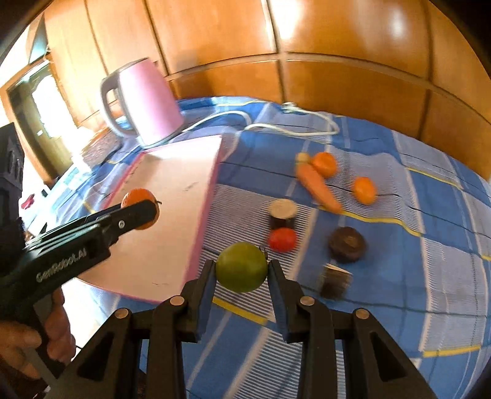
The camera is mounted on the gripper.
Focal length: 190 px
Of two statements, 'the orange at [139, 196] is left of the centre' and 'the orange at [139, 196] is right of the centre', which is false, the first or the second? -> the second
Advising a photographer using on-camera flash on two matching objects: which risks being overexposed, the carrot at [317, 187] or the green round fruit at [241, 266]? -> the green round fruit
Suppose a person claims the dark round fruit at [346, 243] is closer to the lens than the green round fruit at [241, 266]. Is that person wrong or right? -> wrong
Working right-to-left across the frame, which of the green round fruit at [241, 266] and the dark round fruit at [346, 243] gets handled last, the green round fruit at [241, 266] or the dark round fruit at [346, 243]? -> the green round fruit
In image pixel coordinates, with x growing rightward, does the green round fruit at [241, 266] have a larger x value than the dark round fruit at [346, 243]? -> no
